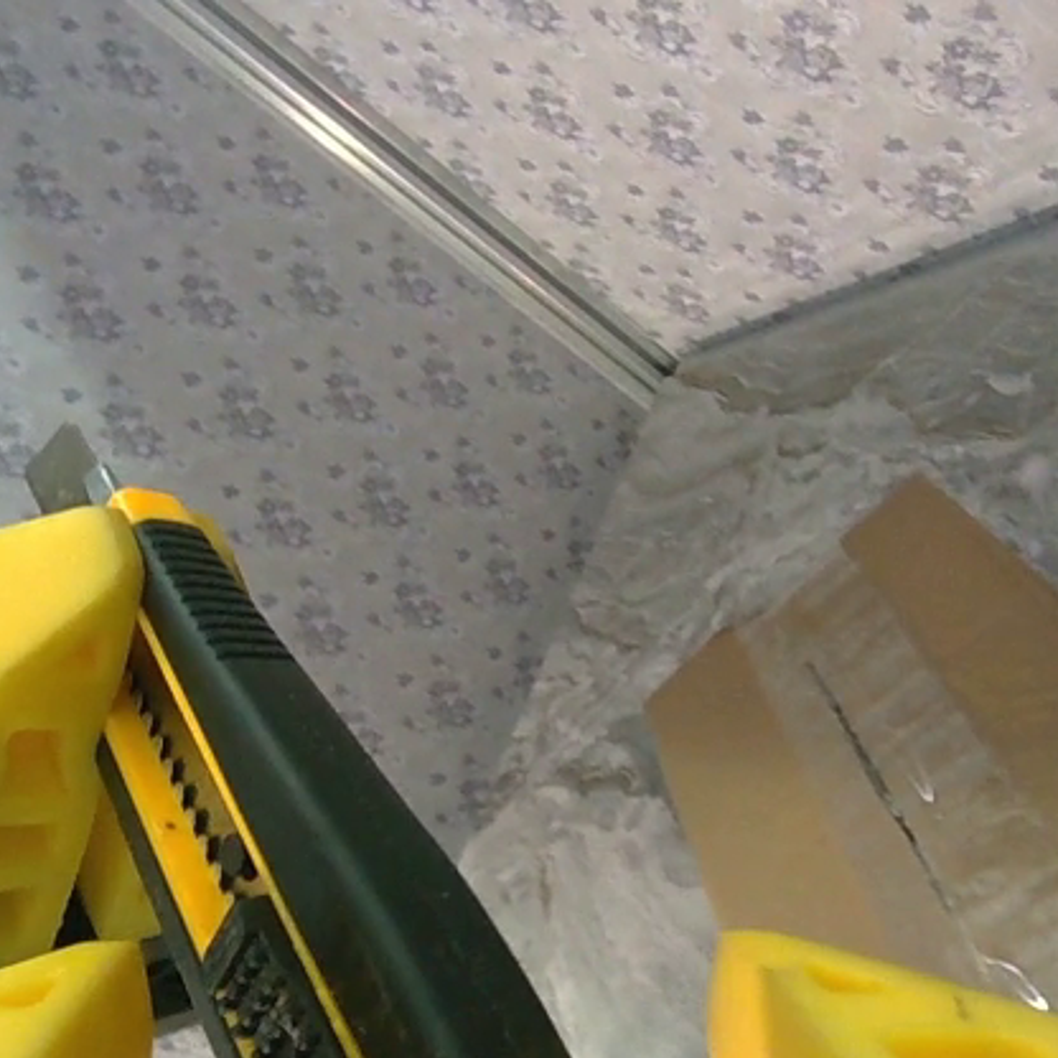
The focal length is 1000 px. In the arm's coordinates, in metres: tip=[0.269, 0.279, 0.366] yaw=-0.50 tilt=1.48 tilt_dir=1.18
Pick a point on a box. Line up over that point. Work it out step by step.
Box: at (929, 774)
Going straight down, the gripper lands at: (431, 987)
Offset right in the picture ≈ 0.001 m
Offset up in the picture ≈ 0.142 m
Picture right, in the arm's axes = (cos(yaw), sin(yaw)) = (cos(-0.50), sin(-0.50)) = (0.878, -0.479)
Picture up, in the arm's axes = (-sin(yaw), cos(yaw)) = (0.479, 0.878)
Move = offset right × picture right + offset up × picture up = 0.001 × (0.878, -0.479) + 0.142 × (0.479, 0.878) = (0.069, 0.124) m
New position = tip + move = (0.269, 0.279) + (0.069, 0.124) = (0.338, 0.403) m
Length of the move = √(0.069² + 0.124²) = 0.142 m
Lined up to begin with (within 0.02 m)? 0.142 ≥ 0.02, so no
